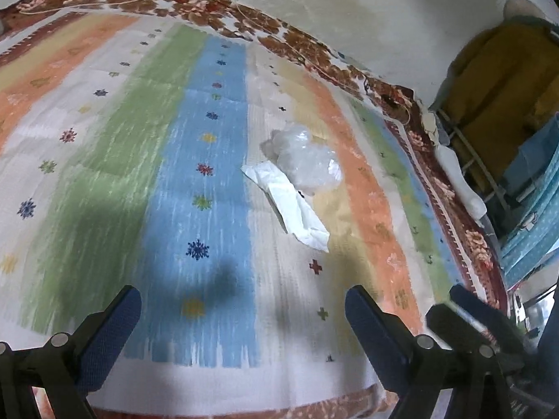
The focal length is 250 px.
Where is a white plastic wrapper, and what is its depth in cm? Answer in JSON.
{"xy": [311, 165], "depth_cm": 32.3}
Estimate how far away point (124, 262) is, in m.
0.210
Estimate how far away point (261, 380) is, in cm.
19.5
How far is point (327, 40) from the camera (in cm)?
88.6
